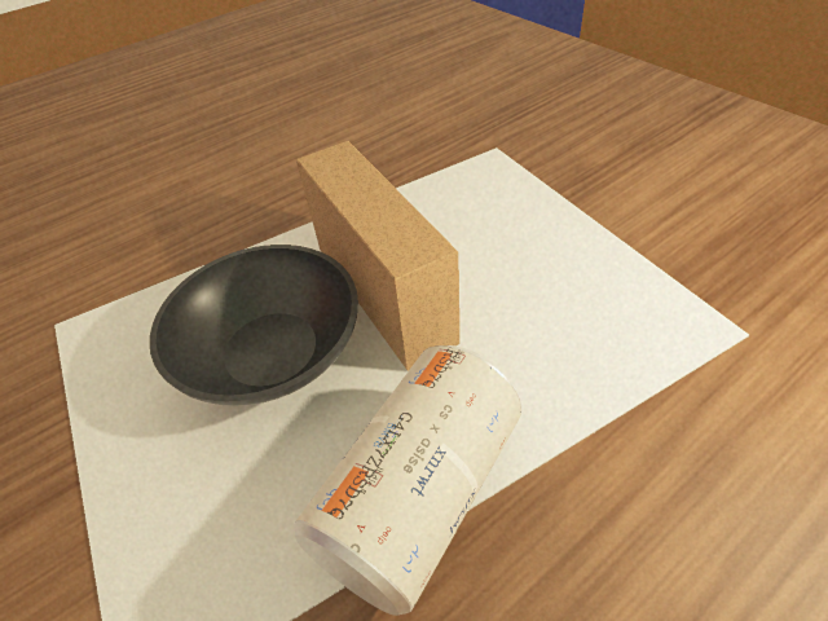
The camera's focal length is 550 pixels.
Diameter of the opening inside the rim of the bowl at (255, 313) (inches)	4.9
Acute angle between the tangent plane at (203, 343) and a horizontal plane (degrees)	40
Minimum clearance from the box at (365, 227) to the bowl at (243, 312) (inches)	0.2
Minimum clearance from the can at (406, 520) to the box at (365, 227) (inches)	0.8
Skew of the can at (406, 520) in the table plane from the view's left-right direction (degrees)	58
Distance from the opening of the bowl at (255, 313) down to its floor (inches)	1.4
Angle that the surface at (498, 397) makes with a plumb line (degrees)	43
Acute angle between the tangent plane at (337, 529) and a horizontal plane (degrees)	6
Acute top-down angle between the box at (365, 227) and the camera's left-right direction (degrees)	60
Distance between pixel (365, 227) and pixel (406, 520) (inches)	6.8
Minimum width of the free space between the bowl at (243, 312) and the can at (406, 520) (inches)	1.8
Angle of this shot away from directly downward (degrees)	42
